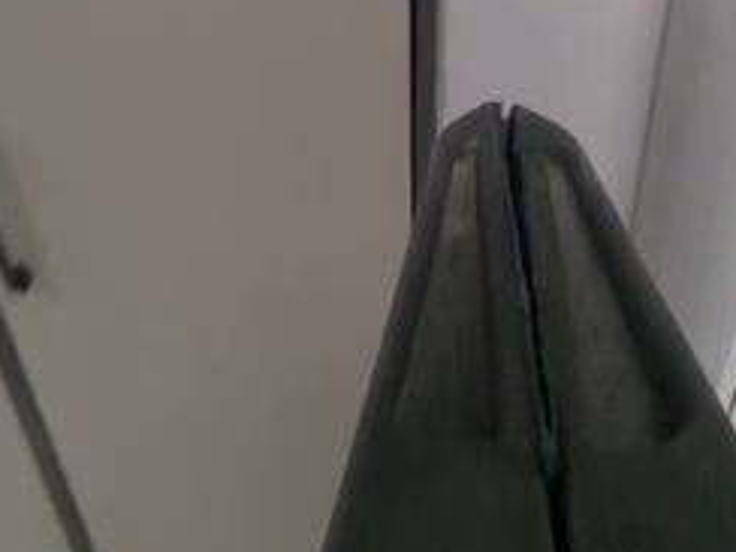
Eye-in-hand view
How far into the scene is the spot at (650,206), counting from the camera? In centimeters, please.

Approximately 81.7cm

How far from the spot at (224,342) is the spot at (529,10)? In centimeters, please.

Approximately 36.4cm

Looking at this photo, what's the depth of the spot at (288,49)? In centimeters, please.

Approximately 47.4cm

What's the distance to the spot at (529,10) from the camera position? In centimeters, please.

Approximately 78.4cm

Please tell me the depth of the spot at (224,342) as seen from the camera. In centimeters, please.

Approximately 62.9cm

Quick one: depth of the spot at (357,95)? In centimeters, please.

Approximately 48.8cm

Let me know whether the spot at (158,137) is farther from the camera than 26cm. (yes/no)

Yes

